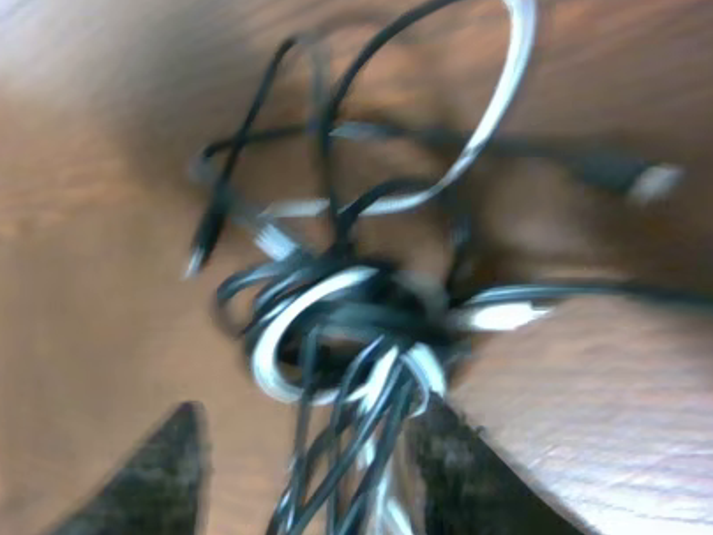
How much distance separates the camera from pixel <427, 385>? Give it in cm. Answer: Approximately 17.3 cm
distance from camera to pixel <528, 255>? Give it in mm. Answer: Approximately 187 mm
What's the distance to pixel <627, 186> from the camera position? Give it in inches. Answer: Approximately 6.8 in
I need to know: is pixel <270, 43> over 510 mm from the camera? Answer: No
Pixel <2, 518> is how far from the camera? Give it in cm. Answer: Approximately 37.4 cm
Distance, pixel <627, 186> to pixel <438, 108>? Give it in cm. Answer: Approximately 7.1 cm
